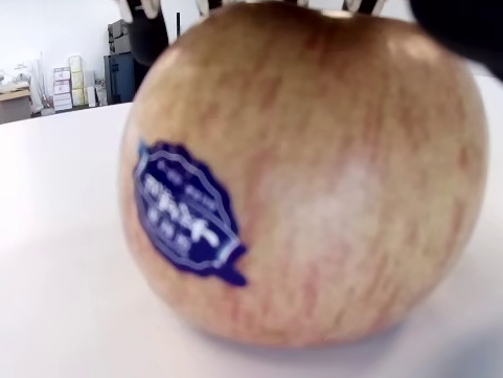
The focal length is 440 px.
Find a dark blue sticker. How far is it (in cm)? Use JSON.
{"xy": [185, 213], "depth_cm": 7.0}
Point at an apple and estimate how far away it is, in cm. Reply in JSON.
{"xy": [302, 174], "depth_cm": 6.6}
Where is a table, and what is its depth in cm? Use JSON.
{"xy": [41, 336], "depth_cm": 9.7}
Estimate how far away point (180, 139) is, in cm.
7.1
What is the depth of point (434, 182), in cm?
6.9
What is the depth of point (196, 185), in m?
0.069
